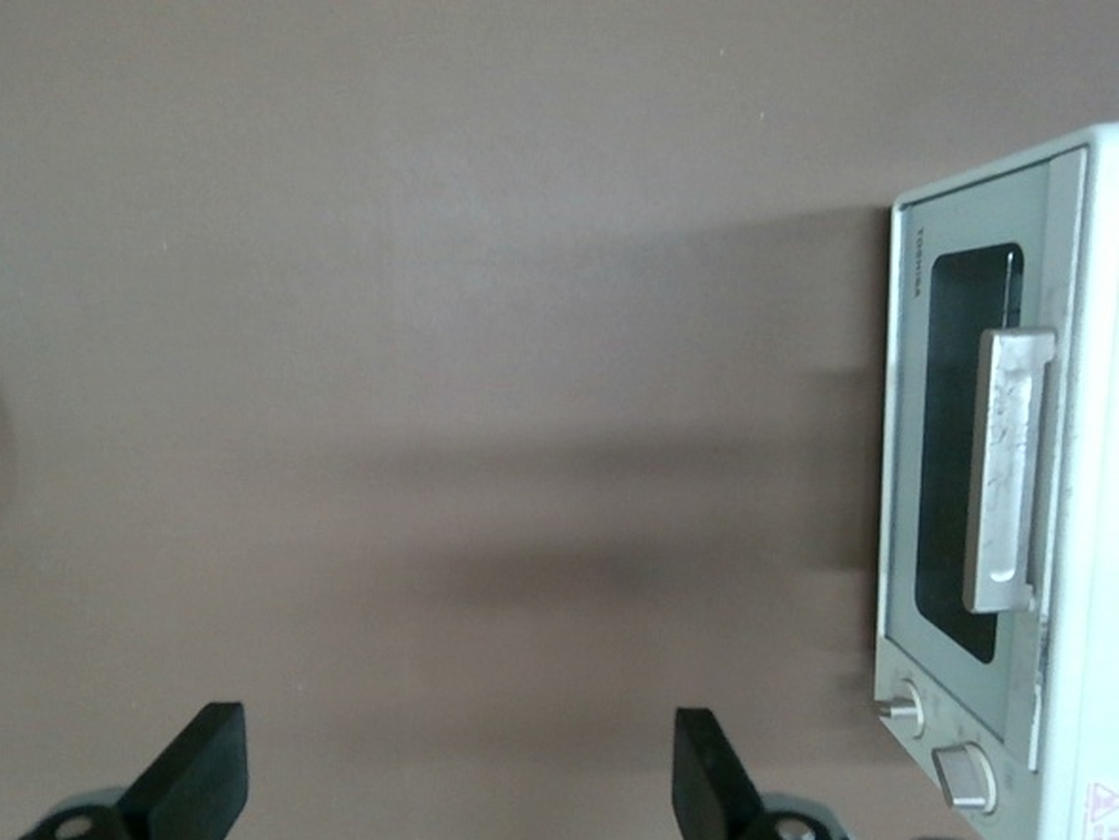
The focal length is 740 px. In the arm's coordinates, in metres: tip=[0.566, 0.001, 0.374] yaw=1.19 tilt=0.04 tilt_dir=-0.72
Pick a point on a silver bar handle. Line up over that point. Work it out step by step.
Silver bar handle: pixel (1015, 356)
Spot straight below the gripper: (514, 446)
Gap right in the picture ≈ 0.229 m
Gap up in the picture ≈ 0.065 m
Picture right, in the arm's axes = (cos(yaw), sin(yaw)) = (cos(1.19), sin(1.19)) = (0.372, 0.928)
Picture up, in the arm's axes = (-sin(yaw), cos(yaw)) = (-0.928, 0.372)
Move = gap right × picture right + gap up × picture up = 0.229 × (0.372, 0.928) + 0.065 × (-0.928, 0.372) = (0.025, 0.237) m
New position = tip + move = (0.566, 0.001) + (0.025, 0.237) = (0.591, 0.238) m
Length of the move = √(0.025² + 0.237²) = 0.238 m
Already lined up (within 0.02 m)? 0.238 ≥ 0.02, so no
